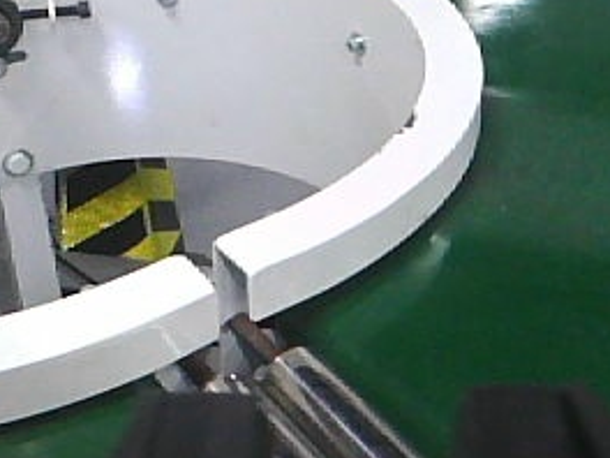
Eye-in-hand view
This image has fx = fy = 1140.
At what distance from the camera does the spot at (x=216, y=362) appear?
I'd say 59.8 cm.
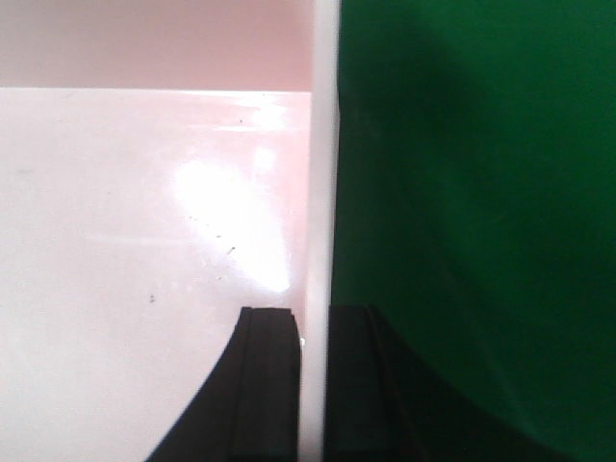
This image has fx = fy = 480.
At what distance from the camera does the spot at (x=108, y=416) appear?
I'd say 18.9 cm.
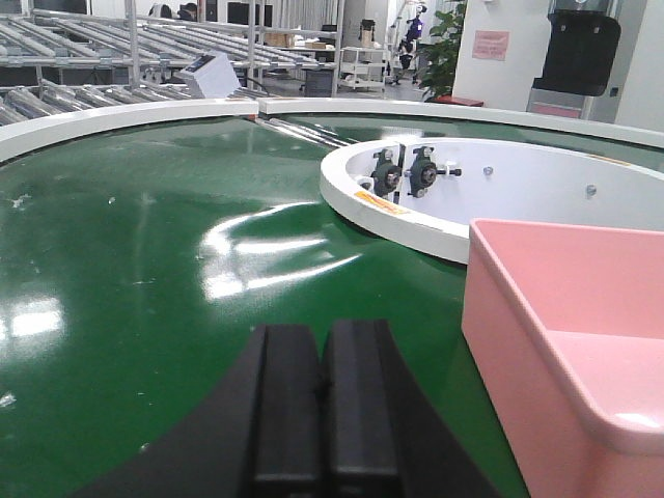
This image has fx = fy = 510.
At what distance from the camera does the green belt located at (x=135, y=270) appear?
I'd say 51.5 cm.
